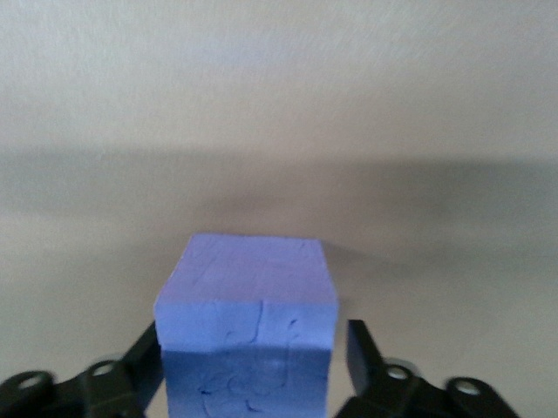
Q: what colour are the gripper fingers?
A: Black
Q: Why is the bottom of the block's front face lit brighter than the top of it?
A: It's the other way round: the bottom of the front face is in shadow and the strip above it is brighter.
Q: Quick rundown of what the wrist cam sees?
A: A single block sits between the two gripper fingers at the bottom of the frame. Behind it is a plain, pale surface with a soft dark band running across it. Nothing else is in view.
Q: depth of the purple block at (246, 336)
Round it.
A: The purple block at (246, 336) sits about 11 centimeters away.
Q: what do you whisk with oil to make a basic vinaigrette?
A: Vinegar
